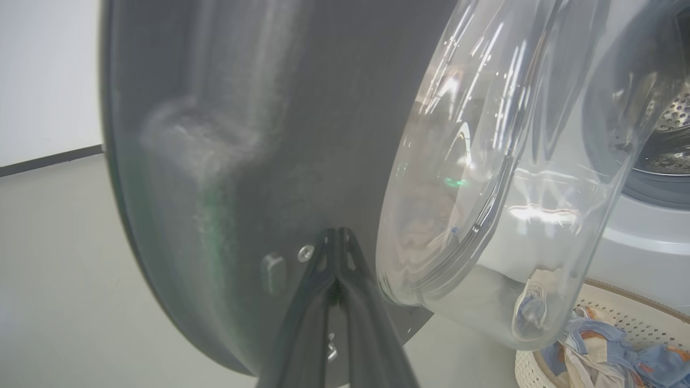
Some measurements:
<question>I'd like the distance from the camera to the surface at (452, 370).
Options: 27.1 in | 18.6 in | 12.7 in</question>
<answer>18.6 in</answer>
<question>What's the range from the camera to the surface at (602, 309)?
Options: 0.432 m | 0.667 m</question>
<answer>0.432 m</answer>
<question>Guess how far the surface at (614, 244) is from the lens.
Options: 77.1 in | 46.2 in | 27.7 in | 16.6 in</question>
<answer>16.6 in</answer>
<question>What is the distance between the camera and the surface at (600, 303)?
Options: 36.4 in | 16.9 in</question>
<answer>16.9 in</answer>
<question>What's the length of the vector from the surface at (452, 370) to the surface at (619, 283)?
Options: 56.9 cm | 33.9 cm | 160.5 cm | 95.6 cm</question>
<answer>33.9 cm</answer>
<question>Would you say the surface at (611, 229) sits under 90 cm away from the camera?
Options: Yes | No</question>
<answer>Yes</answer>
